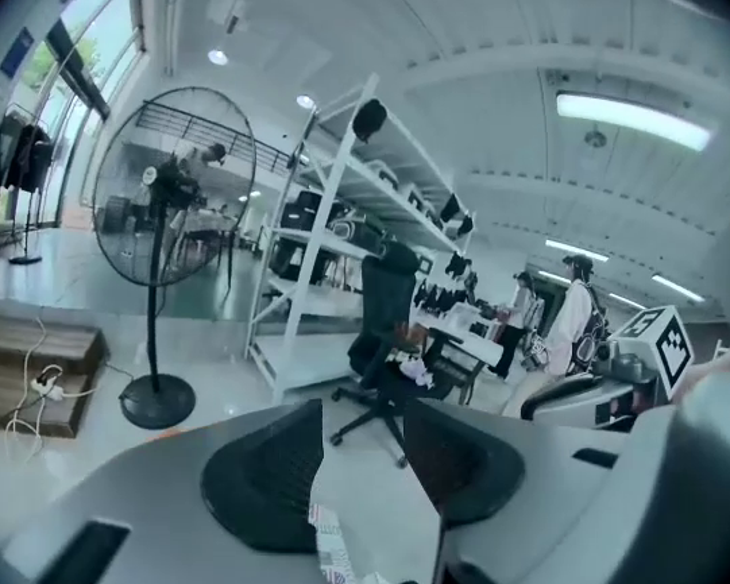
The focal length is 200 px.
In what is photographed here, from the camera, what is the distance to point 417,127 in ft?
6.51

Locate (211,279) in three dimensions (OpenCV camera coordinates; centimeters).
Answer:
(-185.8, -15.7, 212.2)

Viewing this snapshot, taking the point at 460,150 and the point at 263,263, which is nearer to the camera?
the point at 263,263

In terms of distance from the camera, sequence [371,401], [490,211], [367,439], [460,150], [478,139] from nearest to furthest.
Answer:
[367,439]
[371,401]
[478,139]
[460,150]
[490,211]

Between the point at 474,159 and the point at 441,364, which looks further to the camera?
the point at 474,159

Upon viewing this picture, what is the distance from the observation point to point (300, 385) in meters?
1.18

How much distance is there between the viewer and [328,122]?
1.22 m

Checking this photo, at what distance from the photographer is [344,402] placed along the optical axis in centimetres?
136.1

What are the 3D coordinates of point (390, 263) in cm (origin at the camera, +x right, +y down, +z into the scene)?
(15.8, -17.6, 125.0)

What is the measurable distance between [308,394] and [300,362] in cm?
24.1

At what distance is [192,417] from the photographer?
0.77 m

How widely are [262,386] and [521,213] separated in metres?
4.73

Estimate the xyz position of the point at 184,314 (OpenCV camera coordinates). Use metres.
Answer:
(-1.304, 0.159, 1.180)

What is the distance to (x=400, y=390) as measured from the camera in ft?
2.95

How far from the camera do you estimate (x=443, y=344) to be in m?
1.29

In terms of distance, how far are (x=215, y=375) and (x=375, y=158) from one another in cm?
211.5

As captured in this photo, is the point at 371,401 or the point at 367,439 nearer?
the point at 367,439

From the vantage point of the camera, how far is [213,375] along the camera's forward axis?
3.757ft

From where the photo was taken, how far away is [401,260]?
1.29 meters

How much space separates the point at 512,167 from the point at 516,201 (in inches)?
36.34

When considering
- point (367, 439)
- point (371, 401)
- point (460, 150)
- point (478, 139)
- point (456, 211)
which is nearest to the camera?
point (367, 439)

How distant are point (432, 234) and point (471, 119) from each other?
5.072ft

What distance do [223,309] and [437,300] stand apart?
211.4cm
